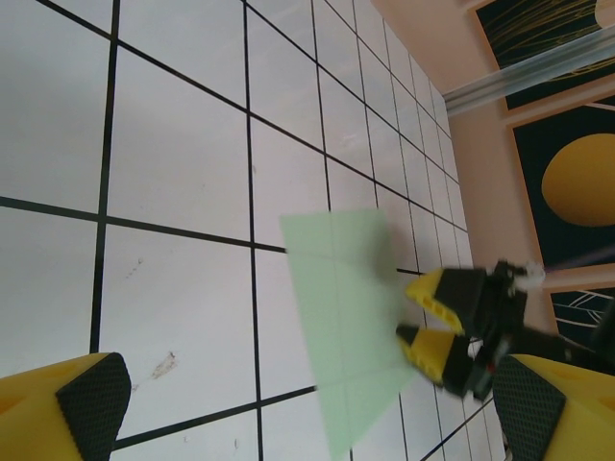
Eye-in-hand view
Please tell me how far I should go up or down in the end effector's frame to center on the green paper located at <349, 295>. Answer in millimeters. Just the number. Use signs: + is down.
130

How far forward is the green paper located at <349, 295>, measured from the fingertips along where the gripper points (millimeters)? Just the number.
213

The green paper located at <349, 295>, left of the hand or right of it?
right

